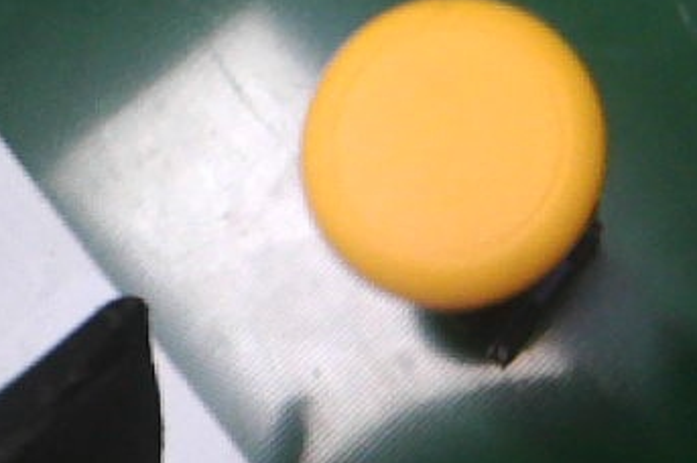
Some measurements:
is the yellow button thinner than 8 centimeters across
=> yes
